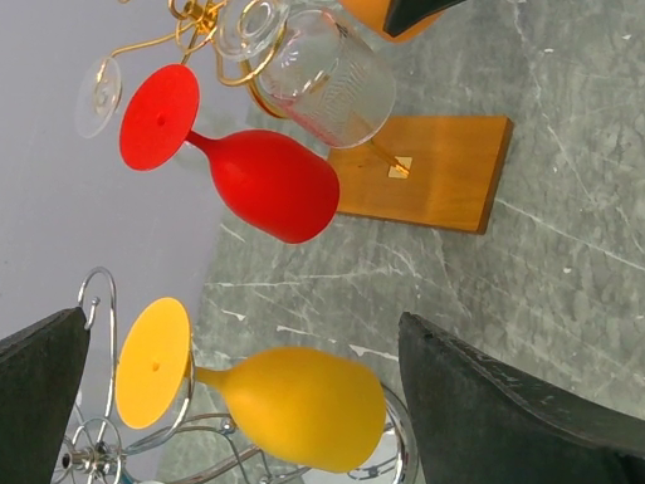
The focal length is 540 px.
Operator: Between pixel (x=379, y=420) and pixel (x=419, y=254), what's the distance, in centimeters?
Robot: roughly 26 cm
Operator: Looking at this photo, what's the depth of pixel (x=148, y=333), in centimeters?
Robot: It's 31 cm away.
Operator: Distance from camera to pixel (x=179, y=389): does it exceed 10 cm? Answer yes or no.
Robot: Yes.
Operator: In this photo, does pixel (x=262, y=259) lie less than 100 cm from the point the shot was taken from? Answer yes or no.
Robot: Yes.
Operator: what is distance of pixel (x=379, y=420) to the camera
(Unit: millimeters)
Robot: Close to 376 mm.
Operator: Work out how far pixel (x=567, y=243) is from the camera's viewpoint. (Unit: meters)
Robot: The depth is 0.52 m.
